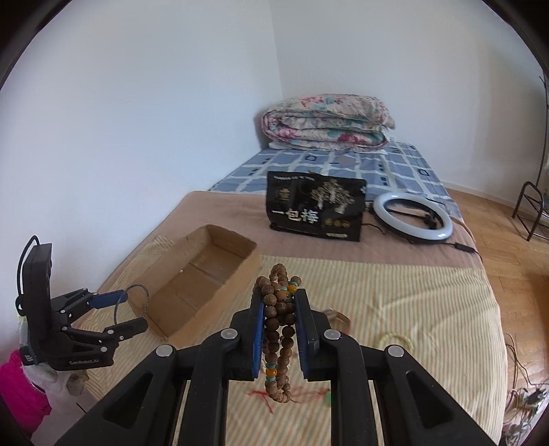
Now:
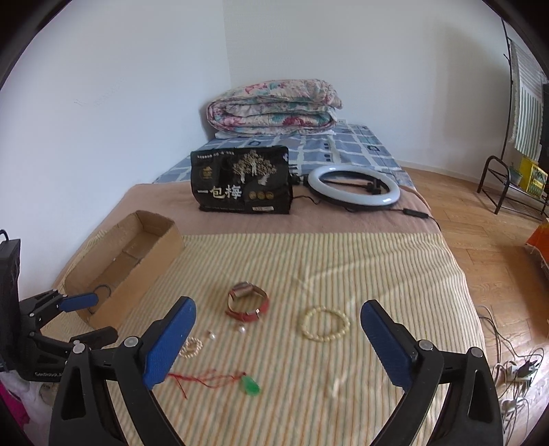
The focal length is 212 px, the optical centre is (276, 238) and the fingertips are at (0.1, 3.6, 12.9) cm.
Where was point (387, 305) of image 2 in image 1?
[440, 333]
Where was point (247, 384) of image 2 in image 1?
[330, 399]
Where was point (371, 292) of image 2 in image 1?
[429, 321]
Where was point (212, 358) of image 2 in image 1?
[299, 376]
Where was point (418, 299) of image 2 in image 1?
[463, 329]
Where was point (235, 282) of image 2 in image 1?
[318, 307]
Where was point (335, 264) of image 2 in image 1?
[402, 295]
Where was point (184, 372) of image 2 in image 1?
[270, 389]
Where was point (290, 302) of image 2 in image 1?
[367, 328]
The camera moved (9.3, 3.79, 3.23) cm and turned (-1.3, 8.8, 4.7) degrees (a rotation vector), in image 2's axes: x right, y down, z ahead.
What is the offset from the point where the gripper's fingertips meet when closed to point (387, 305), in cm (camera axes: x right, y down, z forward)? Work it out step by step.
In image 1: (440, 333)
Lens distortion: too large to triangulate
Depth: about 27.0 cm
Right of the camera: about 16.4 cm
Down from the camera: about 9.9 cm
From the fingertips = (right, down, depth) - fingertips = (16.4, 9.9, 27.0) - (0.1, 3.6, 12.9) = (16.3, 6.3, 14.1) cm
Between the fingers? no
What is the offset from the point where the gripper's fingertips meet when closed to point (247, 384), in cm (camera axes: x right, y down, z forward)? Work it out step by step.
In image 1: (330, 399)
Lens distortion: too large to triangulate
Depth: about 20.8 cm
Right of the camera: about -3.4 cm
Down from the camera: about 17.5 cm
From the fingertips = (right, down, depth) - fingertips = (-3.4, 17.5, 20.8) - (0.1, 3.6, 12.9) = (-3.5, 13.9, 7.9) cm
Between the fingers? no
